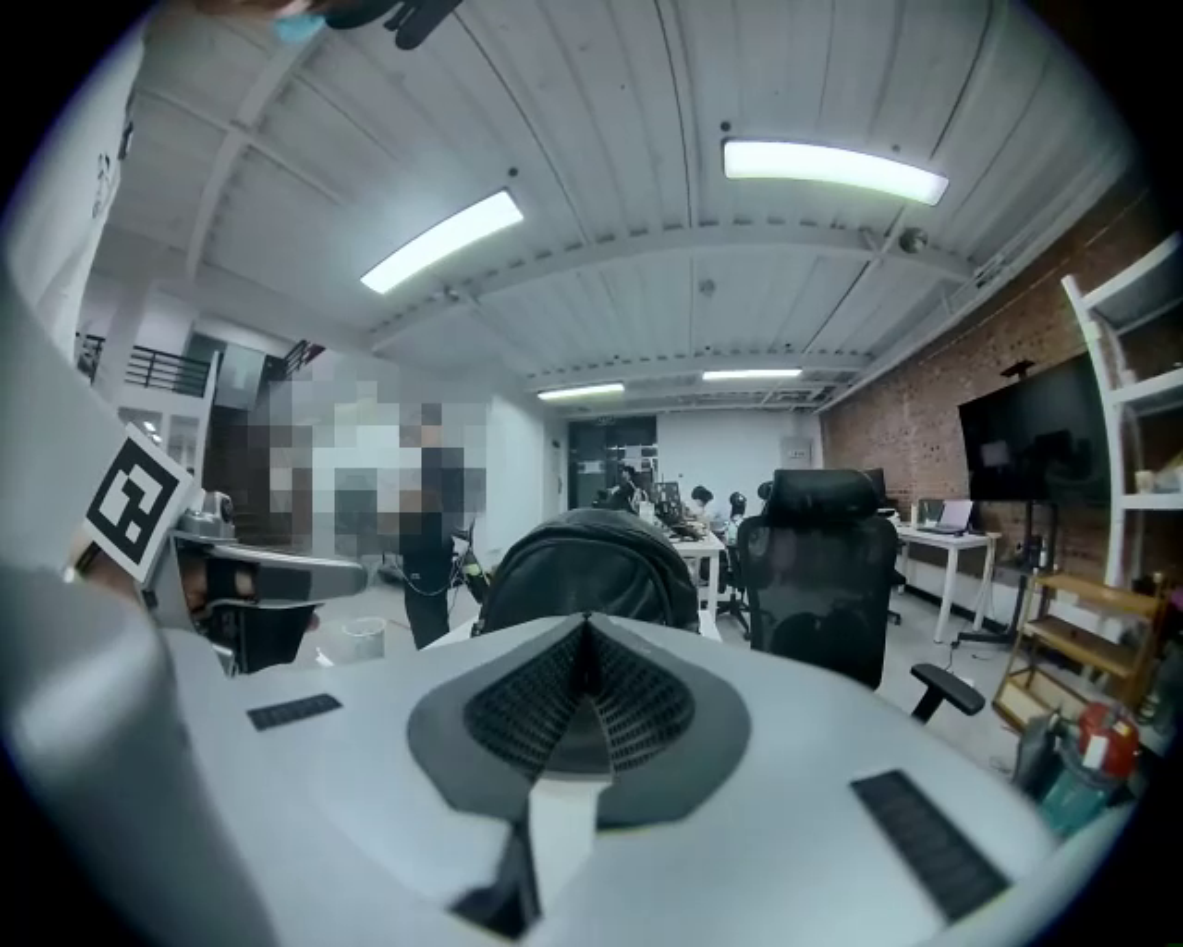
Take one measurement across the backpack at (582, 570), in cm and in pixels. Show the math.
Physical size: about 26.1 cm
Opposite edges: (493, 572), (687, 568)
Apparent size = sqrt((687 - 493)^2 + (572 - 568)^2) = 194 px
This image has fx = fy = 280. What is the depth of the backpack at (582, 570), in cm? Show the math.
Distance from the camera = focal length * physical size / apparent size = 280 * 26.1 / 194 = 37.7 cm
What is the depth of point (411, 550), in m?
1.319
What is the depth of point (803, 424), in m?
3.940
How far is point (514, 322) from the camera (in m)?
2.728
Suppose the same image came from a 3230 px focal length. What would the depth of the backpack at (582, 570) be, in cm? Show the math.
Distance from the camera = focal length * physical size / apparent size = 3230 * 26.1 / 194 = 434.6 cm
